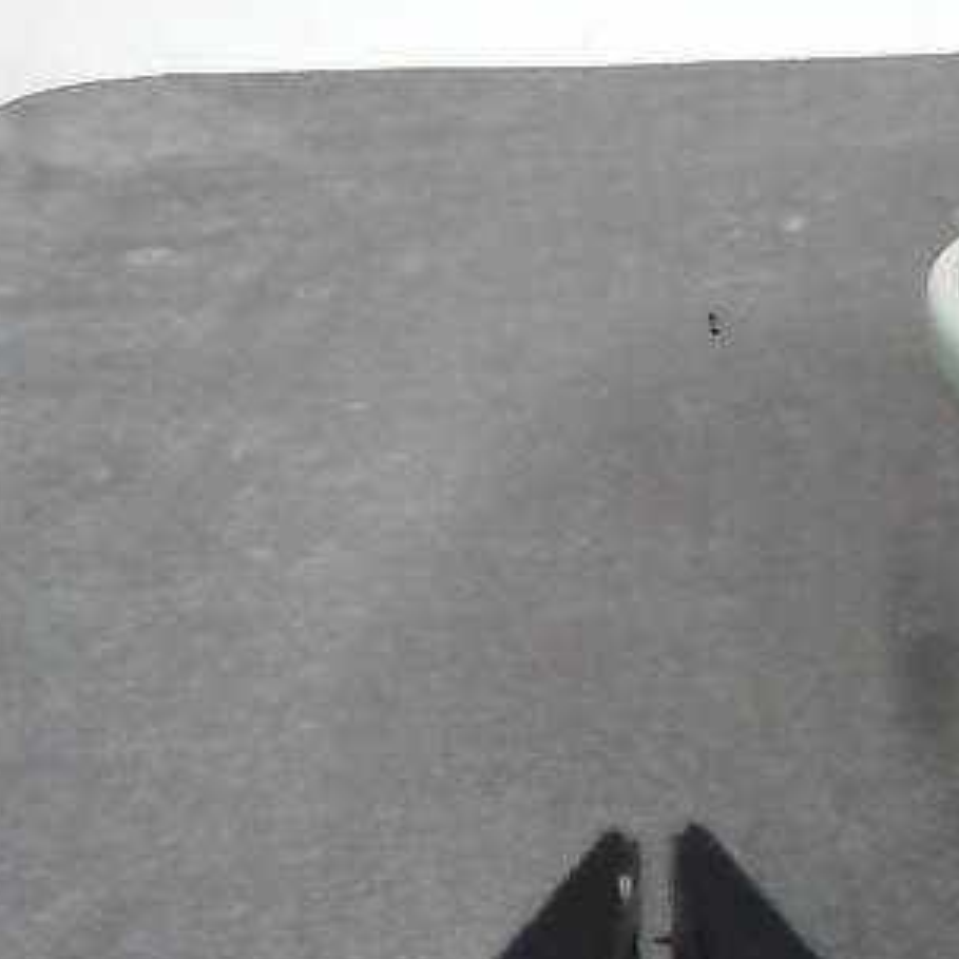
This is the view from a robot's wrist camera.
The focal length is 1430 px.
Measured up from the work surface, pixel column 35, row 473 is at 0.0 centimeters.
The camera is 21.2 centimeters above the work surface.
